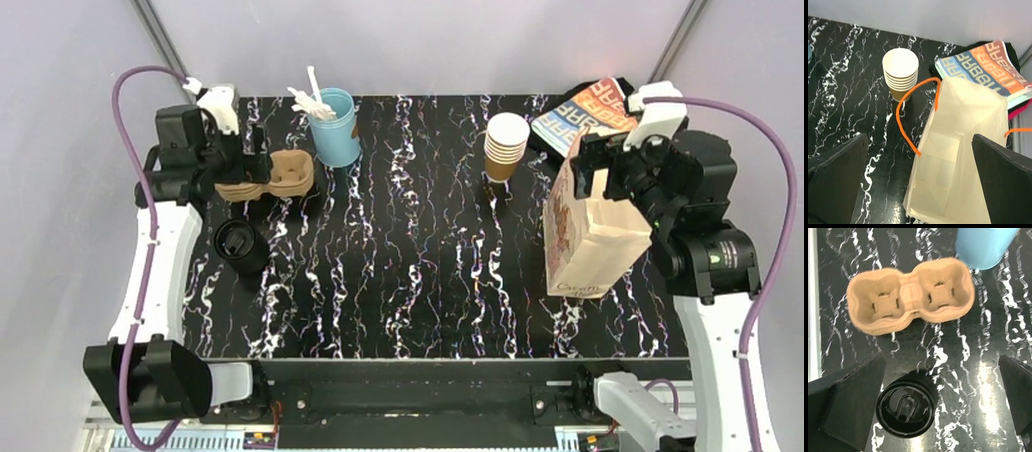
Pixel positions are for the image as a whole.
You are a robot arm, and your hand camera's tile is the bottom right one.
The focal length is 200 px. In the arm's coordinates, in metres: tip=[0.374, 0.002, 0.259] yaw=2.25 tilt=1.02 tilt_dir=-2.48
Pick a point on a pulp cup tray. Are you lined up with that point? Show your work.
Pulp cup tray: pixel (910, 293)
Where the gripper would land if it went straight down: (941, 361)
Error right in the image ≈ -0.054 m
Error up in the image ≈ 0.113 m
Image right, in the arm's axes = (cos(yaw), sin(yaw)) = (cos(2.25), sin(2.25)) = (-0.628, 0.778)
Image up, in the arm's axes = (-sin(yaw), cos(yaw)) = (-0.778, -0.628)
Move = error right × image right + error up × image up = -0.054 × (-0.628, 0.778) + 0.113 × (-0.778, -0.628) = (-0.054, -0.113) m
Goal = tip + move = (0.374, 0.002) + (-0.054, -0.113) = (0.320, -0.111) m
Length of the move = √((-0.054)² + (-0.113)²) = 0.125 m
Lined up (within 0.02 m)? 0.125 ≥ 0.02, so no
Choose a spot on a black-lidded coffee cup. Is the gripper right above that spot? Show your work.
Black-lidded coffee cup: pixel (907, 412)
Where the gripper would land if it went straight down: (941, 361)
Error right in the image ≈ -0.053 m
Error up in the image ≈ -0.080 m
Image right, in the arm's axes = (cos(yaw), sin(yaw)) = (cos(2.25), sin(2.25)) = (-0.628, 0.778)
Image up, in the arm's axes = (-sin(yaw), cos(yaw)) = (-0.778, -0.628)
Move = error right × image right + error up × image up = -0.053 × (-0.628, 0.778) + (-0.080) × (-0.778, -0.628) = (0.096, 0.009) m
Goal = tip + move = (0.374, 0.002) + (0.096, 0.009) = (0.470, 0.011) m
Length of the move = √(0.096² + 0.009²) = 0.096 m
Lined up (within 0.02 m)? 0.096 ≥ 0.02, so no
